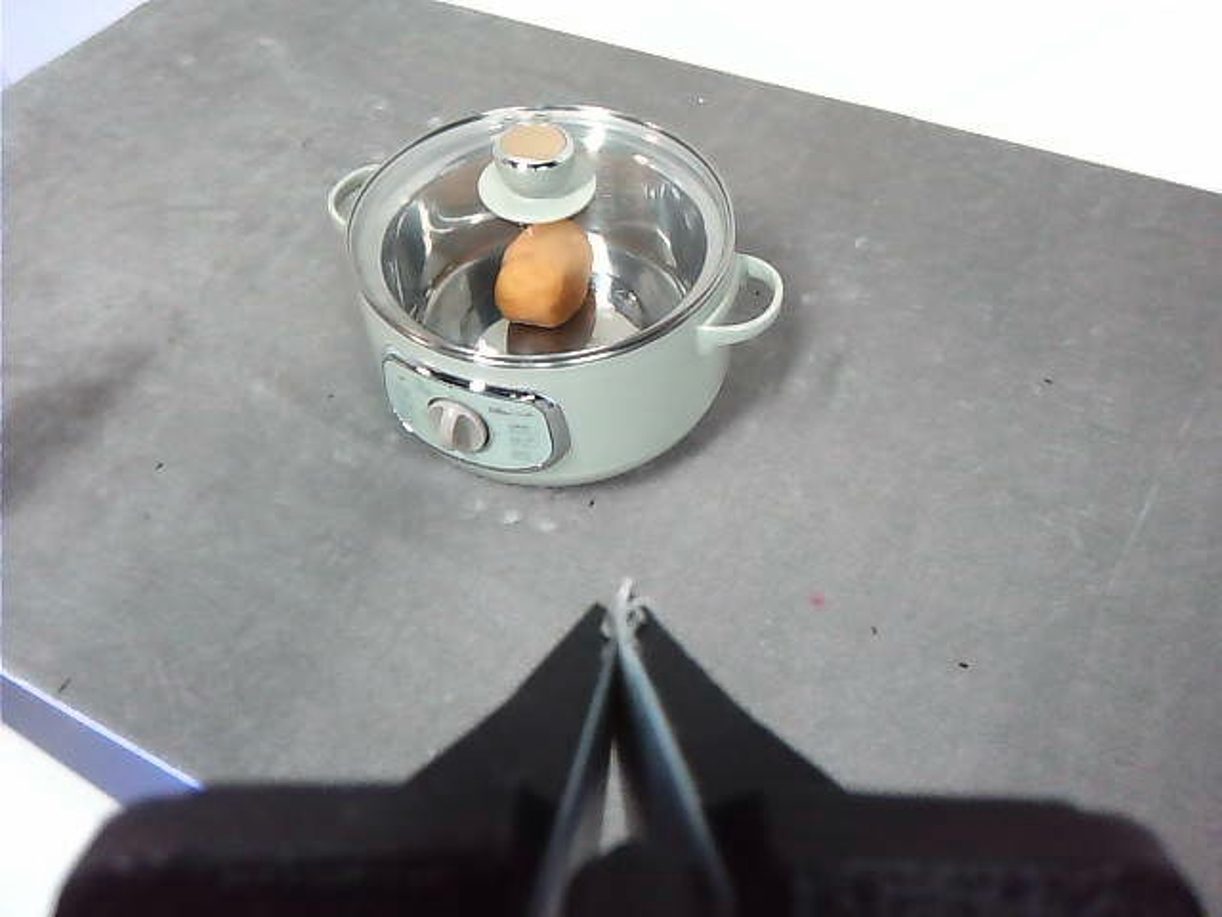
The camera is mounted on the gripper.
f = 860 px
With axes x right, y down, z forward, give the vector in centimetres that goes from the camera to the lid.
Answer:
(0.3, -18.5, 58.1)
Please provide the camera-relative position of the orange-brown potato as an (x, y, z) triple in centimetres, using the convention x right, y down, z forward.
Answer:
(-5.3, -12.0, 56.1)
